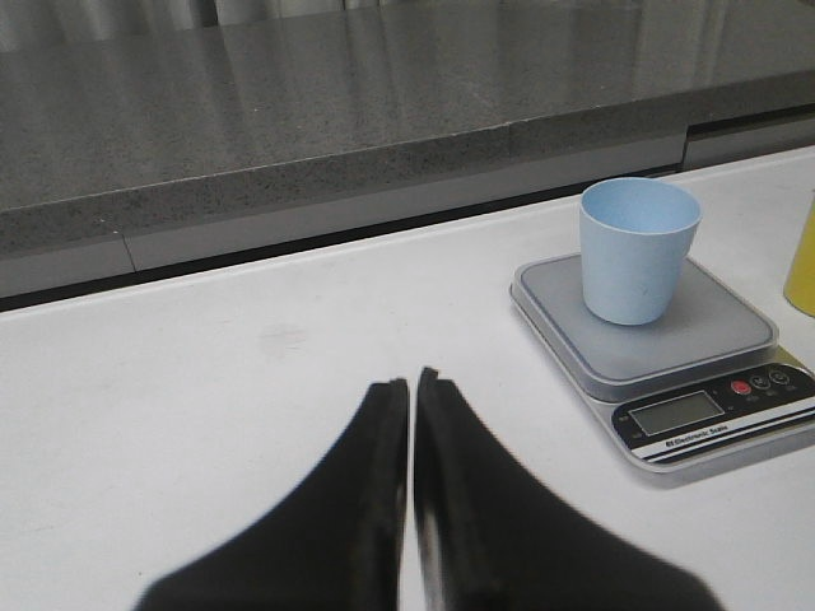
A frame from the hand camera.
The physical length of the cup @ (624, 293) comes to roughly 101 mm.
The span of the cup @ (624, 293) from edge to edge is 66 mm.
